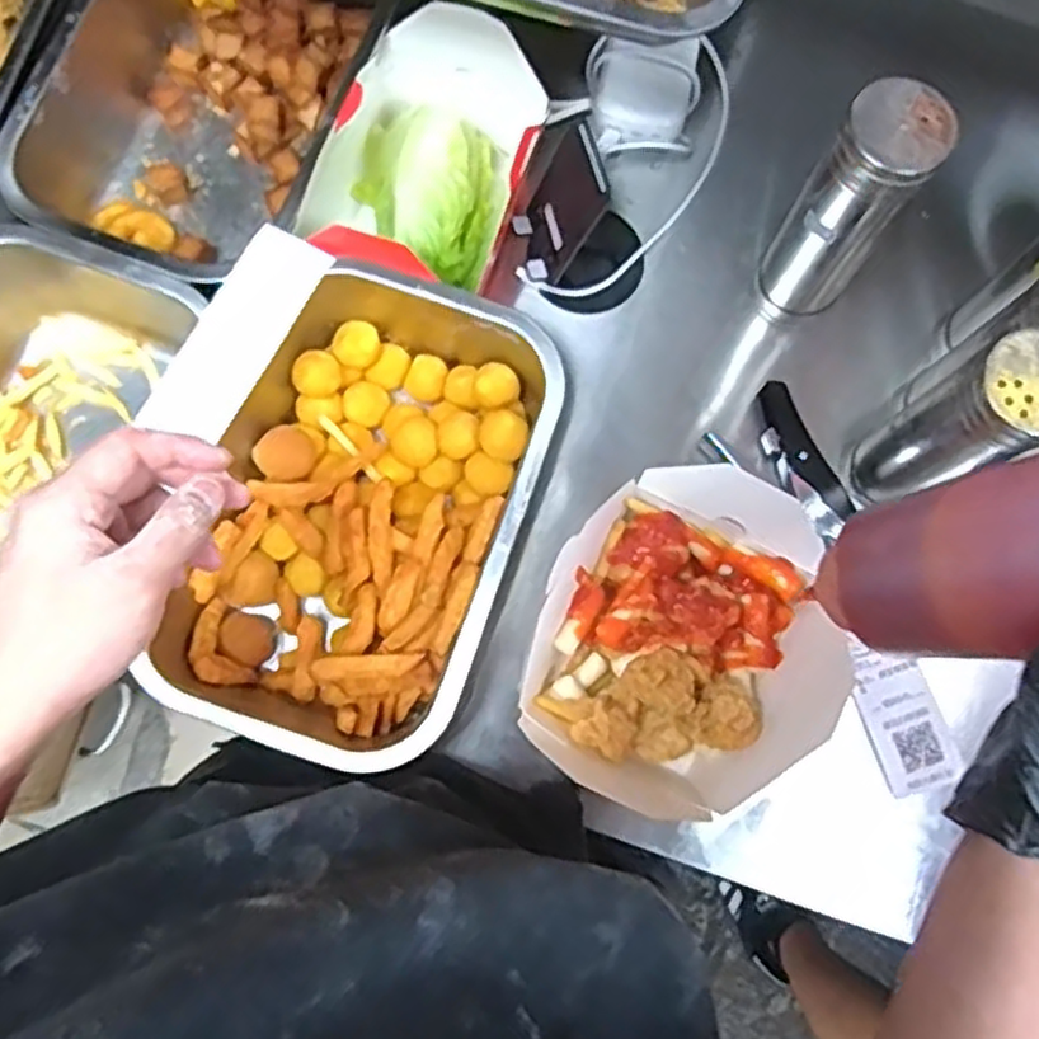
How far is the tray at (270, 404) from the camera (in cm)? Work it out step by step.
Edge pixels: (444, 292), (276, 750)
Physical span ~ 33.1 cm
Span in the image = sqrt((444 - 276)**2 + (750 - 292)**2) = 488 px
Focal length ~ 900 px
Distance from the camera = focal length * physical span / span in the image = 900 * 33.1 / 488 = 61.0 cm
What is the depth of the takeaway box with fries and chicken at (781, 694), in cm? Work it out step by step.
Edge pixels: (680, 466), (680, 822)
Physical span ~ 23.3 cm
Span in the image = 822 - 466 = 356 px
Distance from the camera = focal length * physical span / span in the image = 900 * 23.3 / 356 = 58.9 cm
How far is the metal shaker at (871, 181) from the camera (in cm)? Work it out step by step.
Edge pixels: (934, 87), (767, 301)
Physical span ~ 18.4 cm
Span in the image = sqrt((934 - 767)**2 + (301 - 87)**2) = 271 px
Distance from the camera = focal length * physical span / span in the image = 900 * 18.4 / 271 = 61.1 cm
